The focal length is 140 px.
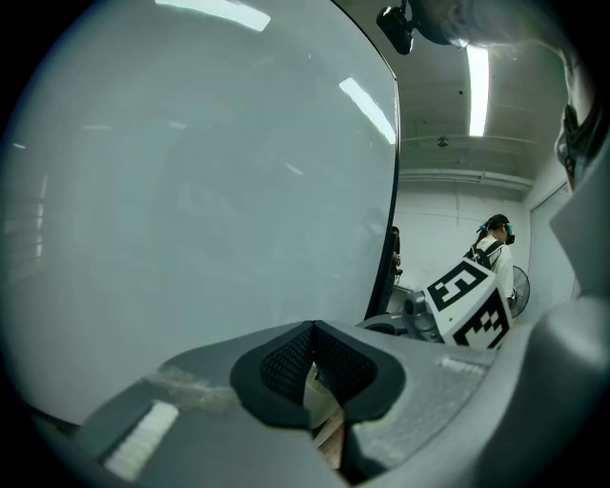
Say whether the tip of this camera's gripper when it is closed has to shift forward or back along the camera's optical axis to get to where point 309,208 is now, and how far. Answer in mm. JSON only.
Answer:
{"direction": "forward", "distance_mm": 30}

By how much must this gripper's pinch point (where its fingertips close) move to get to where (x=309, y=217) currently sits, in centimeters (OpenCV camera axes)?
(-0.6, -8.2, 3.2)

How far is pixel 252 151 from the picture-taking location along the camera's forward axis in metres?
0.09

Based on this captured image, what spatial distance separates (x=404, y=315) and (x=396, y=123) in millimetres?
437

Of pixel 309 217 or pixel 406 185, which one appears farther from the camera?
pixel 406 185

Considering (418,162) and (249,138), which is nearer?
(249,138)

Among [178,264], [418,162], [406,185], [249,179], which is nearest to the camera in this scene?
[178,264]

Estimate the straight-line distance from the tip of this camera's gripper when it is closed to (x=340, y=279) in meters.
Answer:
0.10

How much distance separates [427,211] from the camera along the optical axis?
6.716 ft

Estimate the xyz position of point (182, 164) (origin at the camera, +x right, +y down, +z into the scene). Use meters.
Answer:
(-0.078, -0.051, 0.066)

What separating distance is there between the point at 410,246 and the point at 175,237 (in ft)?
9.54

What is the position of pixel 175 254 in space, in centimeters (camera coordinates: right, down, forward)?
(-8.5, 0.5, 7.4)

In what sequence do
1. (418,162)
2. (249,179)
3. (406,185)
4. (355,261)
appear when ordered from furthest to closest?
(406,185), (418,162), (355,261), (249,179)

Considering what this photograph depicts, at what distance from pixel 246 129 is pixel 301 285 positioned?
0.495 ft

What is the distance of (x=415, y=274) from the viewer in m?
2.19

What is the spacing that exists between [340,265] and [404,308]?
9.6 cm

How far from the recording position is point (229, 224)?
0.10 metres

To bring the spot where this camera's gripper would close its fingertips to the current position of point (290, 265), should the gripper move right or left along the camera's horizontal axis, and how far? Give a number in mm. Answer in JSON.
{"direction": "left", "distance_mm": 24}

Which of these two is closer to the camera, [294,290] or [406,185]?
[294,290]

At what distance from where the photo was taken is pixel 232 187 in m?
0.09

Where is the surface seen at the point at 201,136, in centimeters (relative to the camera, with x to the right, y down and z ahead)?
(-6.9, -7.2, 6.8)

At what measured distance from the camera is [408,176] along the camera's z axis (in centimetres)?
211.4

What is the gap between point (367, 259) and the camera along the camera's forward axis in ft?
0.78

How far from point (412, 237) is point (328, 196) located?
277.6 cm

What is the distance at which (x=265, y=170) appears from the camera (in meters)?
0.10

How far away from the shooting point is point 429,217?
2035 mm

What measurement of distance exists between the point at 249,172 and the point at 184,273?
0.09m
